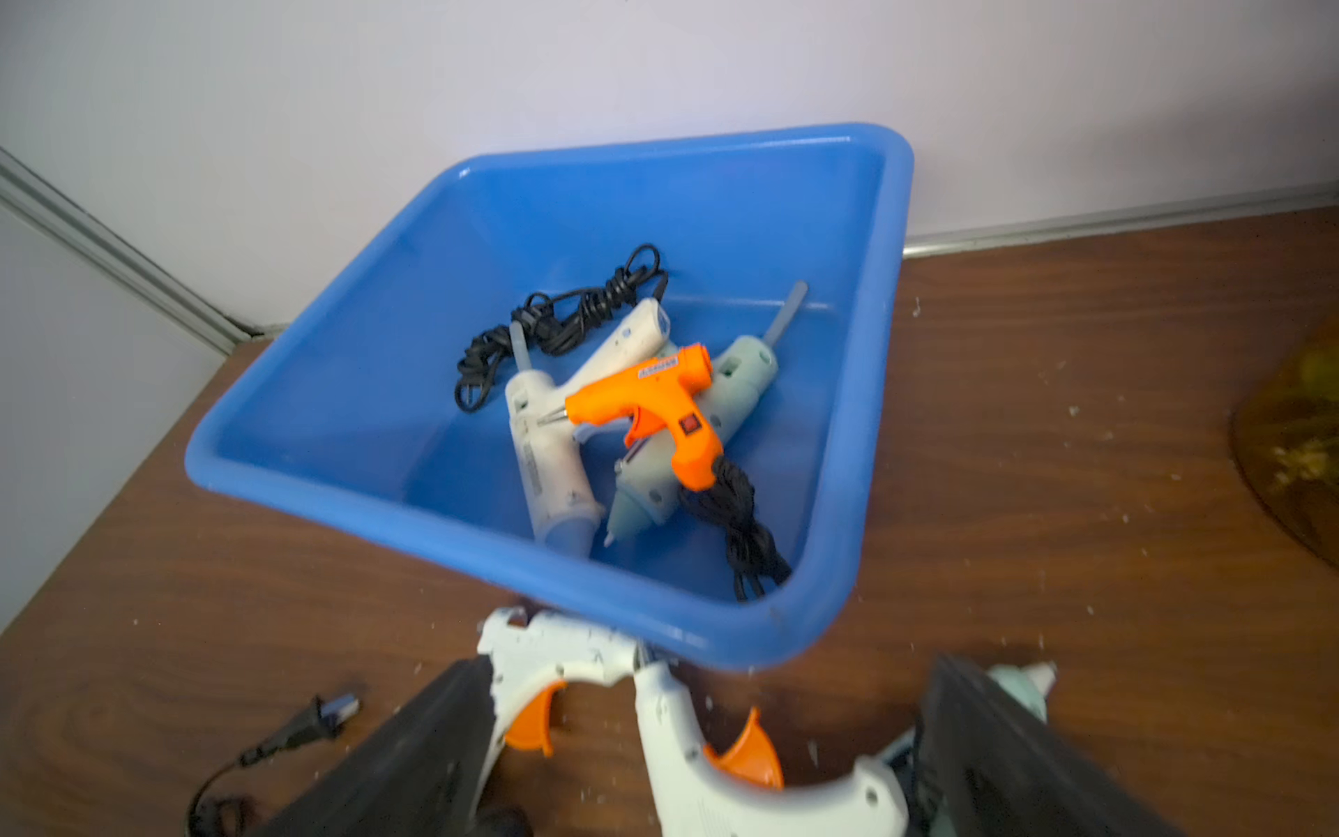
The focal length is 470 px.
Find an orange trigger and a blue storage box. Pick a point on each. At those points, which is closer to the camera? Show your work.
Orange trigger: at (750, 762), depth ≈ 21.6 cm
Blue storage box: at (337, 437), depth ≈ 35.4 cm
Comparison: 21.6 < 35.4
Closer to the camera: orange trigger
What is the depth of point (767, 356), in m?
0.343
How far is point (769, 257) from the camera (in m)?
0.367
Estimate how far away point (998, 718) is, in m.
0.075
